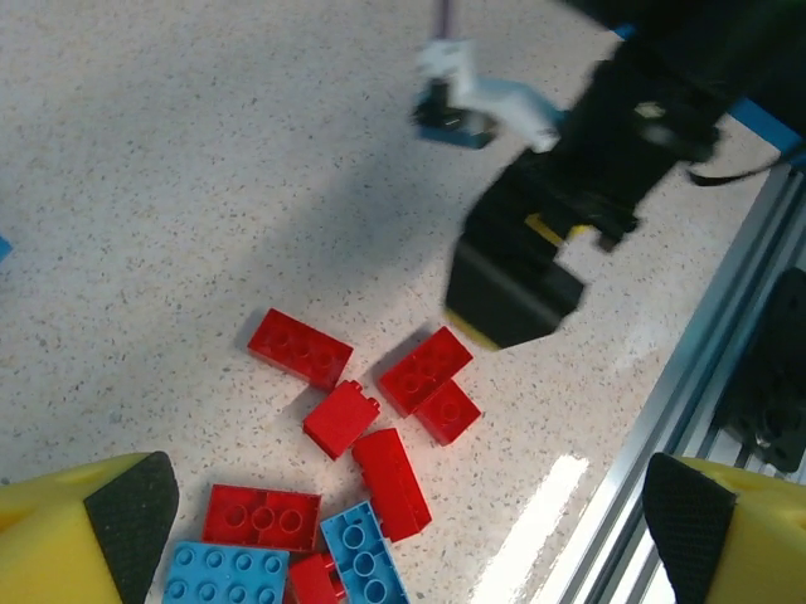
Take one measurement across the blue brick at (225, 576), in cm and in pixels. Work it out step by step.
Actual size: about 6.2 cm
Endpoints: (170, 571), (283, 583)
Size in the image = sqrt((283 - 170)^2 + (583 - 571)^2) = 114 px
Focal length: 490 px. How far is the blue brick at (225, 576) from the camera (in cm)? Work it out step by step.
Distance = focal length * actual size / size in the image = 490 * 6.2 / 114 = 26.6 cm
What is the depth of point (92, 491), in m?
0.072
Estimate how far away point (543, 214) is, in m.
0.217
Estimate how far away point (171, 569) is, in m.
0.267
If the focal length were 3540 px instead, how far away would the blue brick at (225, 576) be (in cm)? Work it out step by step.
Distance = focal length * actual size / size in the image = 3540 * 6.2 / 114 = 192.5 cm
